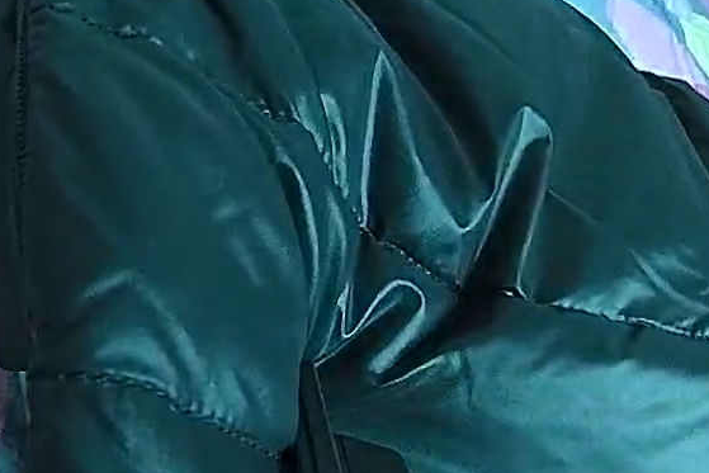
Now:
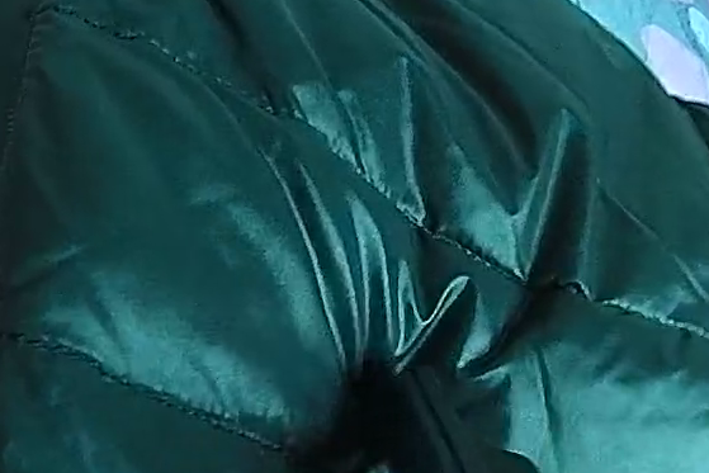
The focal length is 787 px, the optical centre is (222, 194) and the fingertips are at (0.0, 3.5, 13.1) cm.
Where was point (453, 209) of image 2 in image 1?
[401, 214]
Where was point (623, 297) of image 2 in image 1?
[566, 296]
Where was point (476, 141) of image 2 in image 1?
[432, 141]
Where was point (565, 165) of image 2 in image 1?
[521, 162]
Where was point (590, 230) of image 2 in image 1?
[534, 231]
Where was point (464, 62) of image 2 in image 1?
[421, 59]
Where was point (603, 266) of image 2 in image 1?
[545, 268]
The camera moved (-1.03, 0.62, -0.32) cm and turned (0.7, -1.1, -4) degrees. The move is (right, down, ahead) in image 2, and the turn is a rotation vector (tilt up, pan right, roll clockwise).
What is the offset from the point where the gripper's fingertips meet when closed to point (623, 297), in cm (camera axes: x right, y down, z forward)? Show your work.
Match in image 1: (566, 296)
Lens distortion: noticeable, but triangulation still works here
With the camera's turn undone = (566, 296) rotated by (-0.7, 1.1, 4) degrees = (576, 331)
Parallax in x = 576 - 623 = -47 px
Pixels from centre = 576 - 222 = 354 px
Depth = (focal length * move right - pixels from centre * move ahead) / parallax = (787 * (-1.03) - 354 * (-0.32)) / (-47) = (-810.61 - (-113.28)) / (-47) = -697.33 / (-47) = 14.8 cm
Right of the camera ≈ 8.3 cm
Down from the camera ≈ 2.2 cm
Offset = (right, down, depth) - fingertips = (8.3, 2.2, 14.8) - (0.0, 3.5, 13.1) = (8.3, -1.3, 1.7) cm
If I closed now, would that point be between the fingertips? no
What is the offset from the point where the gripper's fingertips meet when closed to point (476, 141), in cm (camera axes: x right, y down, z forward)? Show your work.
Match in image 1: (432, 141)
Lens distortion: too large to triangulate
Estimated depth ≈ 14.8 cm
Right of the camera ≈ 5.0 cm
Down from the camera ≈ -1.0 cm
Offset = (right, down, depth) - fingertips = (5.0, -1.0, 14.8) - (0.0, 3.5, 13.1) = (5.0, -4.5, 1.7) cm
If I closed now, would that point be between the fingertips? no
